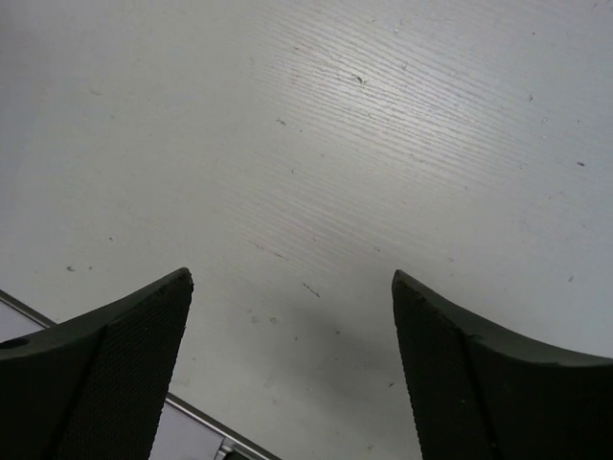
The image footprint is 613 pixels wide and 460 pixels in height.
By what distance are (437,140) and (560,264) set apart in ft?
0.37

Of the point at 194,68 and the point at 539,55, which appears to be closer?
the point at 539,55

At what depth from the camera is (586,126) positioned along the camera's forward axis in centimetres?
22.8

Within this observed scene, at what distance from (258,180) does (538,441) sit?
244 millimetres

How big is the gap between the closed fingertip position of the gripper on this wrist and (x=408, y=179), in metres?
0.14

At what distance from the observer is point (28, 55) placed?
0.31 m

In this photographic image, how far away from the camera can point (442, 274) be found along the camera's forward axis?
25.9cm

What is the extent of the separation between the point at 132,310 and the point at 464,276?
0.22m

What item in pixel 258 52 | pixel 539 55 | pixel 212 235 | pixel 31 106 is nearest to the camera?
pixel 539 55

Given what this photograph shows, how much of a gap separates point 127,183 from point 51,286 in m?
0.13

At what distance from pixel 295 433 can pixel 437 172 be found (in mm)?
229

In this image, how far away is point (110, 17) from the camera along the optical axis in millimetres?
292

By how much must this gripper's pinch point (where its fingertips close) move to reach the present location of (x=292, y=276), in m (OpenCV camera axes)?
(-0.004, 0.014, 0.135)

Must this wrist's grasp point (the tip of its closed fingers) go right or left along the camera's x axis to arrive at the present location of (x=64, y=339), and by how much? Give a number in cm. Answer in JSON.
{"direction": "left", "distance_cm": 4.6}

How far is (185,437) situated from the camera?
1.062ft

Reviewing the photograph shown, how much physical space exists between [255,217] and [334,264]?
0.230ft

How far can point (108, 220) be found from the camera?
316 mm

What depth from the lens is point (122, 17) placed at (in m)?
0.29

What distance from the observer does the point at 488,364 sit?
0.233ft

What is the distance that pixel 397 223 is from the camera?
26.2 cm

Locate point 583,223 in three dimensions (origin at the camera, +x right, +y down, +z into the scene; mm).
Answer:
(175, -8, 235)

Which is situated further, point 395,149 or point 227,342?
point 227,342

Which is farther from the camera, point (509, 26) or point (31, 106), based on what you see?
point (31, 106)

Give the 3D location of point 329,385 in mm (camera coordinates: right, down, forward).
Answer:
(17, 116, 289)

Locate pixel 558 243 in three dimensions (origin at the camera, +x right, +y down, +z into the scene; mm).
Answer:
(163, 5, 239)

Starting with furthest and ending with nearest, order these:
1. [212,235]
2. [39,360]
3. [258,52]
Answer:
[212,235], [258,52], [39,360]

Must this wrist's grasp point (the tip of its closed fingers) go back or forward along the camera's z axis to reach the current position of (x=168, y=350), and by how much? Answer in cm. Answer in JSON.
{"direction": "back", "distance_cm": 2.3}
